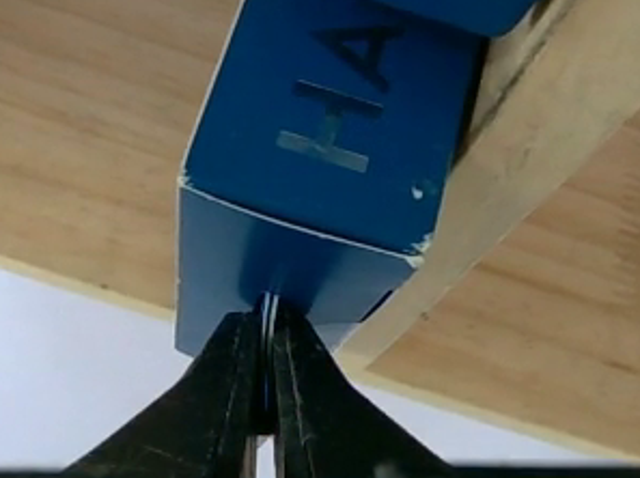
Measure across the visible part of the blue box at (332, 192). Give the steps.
Real span ≈ 3.4 cm
Edge pixels: (190, 145), (433, 226)
Span in pixels = √((433 - 190)² + (226 - 145)²) = 256 px
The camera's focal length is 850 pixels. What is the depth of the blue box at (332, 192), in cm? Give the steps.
Depth = focal length · real span / span in pixels = 850 · 3.4 / 256 = 11.3 cm
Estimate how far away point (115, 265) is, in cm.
23.4
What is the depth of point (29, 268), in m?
0.233
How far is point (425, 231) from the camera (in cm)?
11.1
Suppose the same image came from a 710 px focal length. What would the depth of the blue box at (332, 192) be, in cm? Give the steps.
Depth = focal length · real span / span in pixels = 710 · 3.4 / 256 = 9.4 cm
